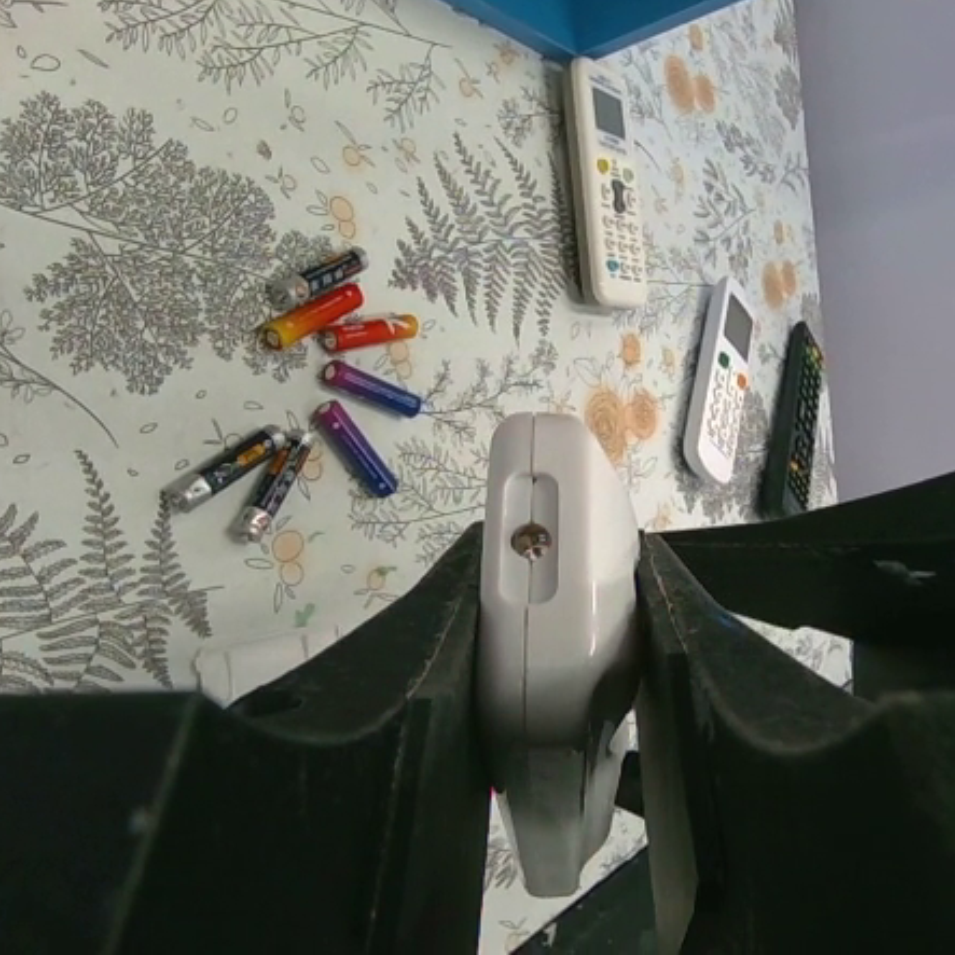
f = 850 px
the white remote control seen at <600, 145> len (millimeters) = 131
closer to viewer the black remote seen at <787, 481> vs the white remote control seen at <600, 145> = white remote control
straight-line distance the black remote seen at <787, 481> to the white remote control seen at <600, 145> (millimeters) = 292
